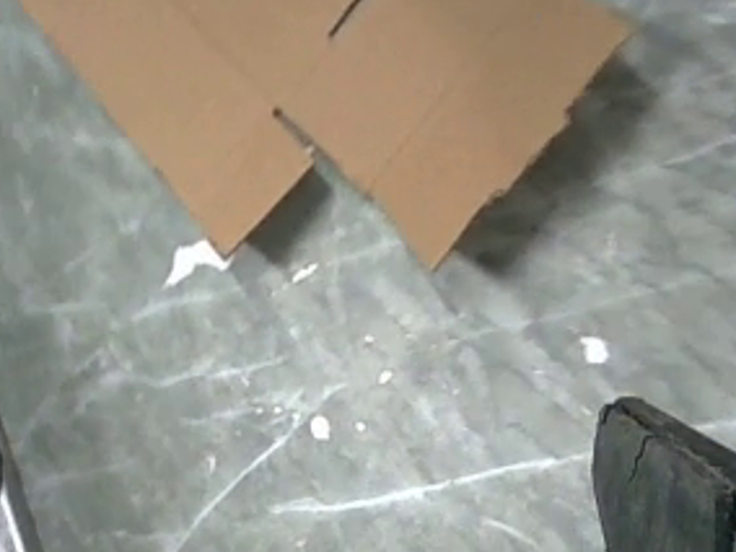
Now find how far the spot at (566, 221) is from the spot at (216, 509). (Unit: meters) Tell me briefly. Estimated: 0.154 m.
How far from the camera would you say the spot at (195, 353) is? (Unit: meters) Tell me briefly. The camera is 0.364 m from the spot at (195, 353).
Of the spot at (566, 221) and the spot at (216, 509), which one is farther from the camera? Tell me briefly. Probably the spot at (216, 509).
